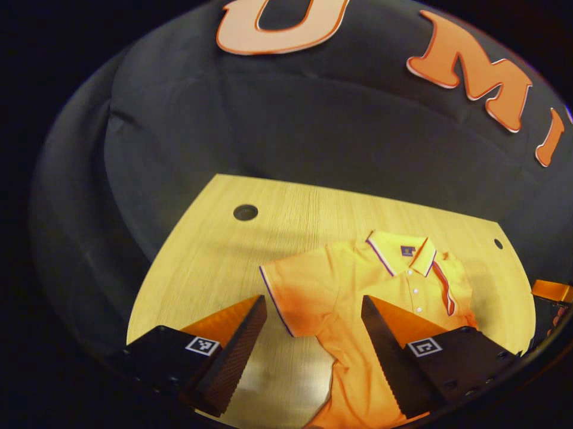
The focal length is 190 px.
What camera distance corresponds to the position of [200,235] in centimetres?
37.3

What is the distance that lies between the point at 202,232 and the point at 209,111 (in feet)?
1.093

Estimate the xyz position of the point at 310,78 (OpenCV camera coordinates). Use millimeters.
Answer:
(34, -315, 294)

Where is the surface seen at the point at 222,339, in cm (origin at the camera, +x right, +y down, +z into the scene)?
(-3.8, 7.7, 7.9)

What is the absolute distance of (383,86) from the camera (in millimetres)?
263

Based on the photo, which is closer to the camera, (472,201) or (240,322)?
(240,322)

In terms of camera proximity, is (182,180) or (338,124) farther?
(182,180)

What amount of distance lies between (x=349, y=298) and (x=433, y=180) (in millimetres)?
411

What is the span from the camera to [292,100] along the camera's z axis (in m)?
0.342

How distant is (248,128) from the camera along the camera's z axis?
416mm

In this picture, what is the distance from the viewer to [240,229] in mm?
390

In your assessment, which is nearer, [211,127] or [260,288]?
[260,288]

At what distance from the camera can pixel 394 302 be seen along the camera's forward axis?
25.6cm

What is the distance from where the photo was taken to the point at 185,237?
1.197ft

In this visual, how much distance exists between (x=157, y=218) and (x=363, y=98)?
25.88 inches

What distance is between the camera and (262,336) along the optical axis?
228 mm

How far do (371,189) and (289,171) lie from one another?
22.7 centimetres

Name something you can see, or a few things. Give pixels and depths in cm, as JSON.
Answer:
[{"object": "light wooden table", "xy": [200, 268], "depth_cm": 31.4}, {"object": "orange polo shirt", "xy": [362, 286], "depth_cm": 28.4}]
